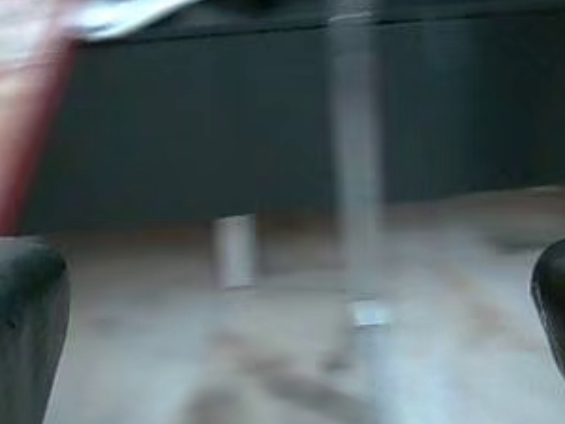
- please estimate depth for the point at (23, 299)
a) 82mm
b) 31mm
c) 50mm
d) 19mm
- a) 82mm
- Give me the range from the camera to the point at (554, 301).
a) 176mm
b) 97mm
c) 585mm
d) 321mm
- b) 97mm
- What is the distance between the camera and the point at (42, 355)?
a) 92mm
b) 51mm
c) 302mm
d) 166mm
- a) 92mm
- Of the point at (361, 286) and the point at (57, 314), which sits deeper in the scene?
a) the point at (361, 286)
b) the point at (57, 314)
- a) the point at (361, 286)
